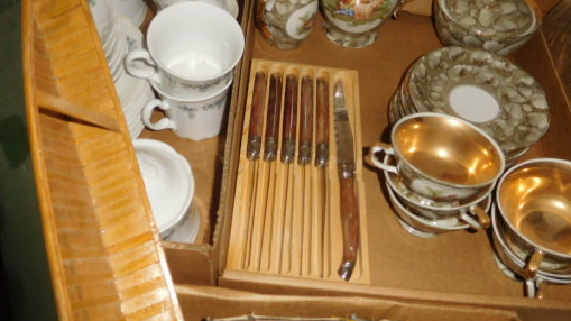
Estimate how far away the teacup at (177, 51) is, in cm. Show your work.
Endpoints: (217, 6), (163, 94)
Actual span ~ 9.8 cm
Span in pixels = sqrt((217 - 163)**2 + (94 - 6)**2) = 103 px
Focal length ~ 520 px
Distance from the camera = focal length * actual span / span in pixels = 520 * 9.8 / 103 = 49.5 cm
